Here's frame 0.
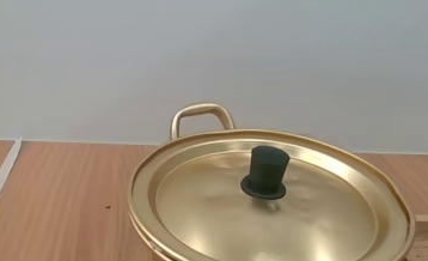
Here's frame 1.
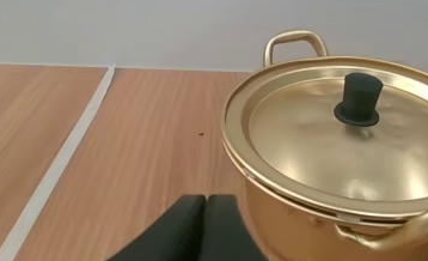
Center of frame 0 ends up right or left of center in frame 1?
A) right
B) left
A

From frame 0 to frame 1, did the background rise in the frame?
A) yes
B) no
A

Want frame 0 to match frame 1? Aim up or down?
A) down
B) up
A

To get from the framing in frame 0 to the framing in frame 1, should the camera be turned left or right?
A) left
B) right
A

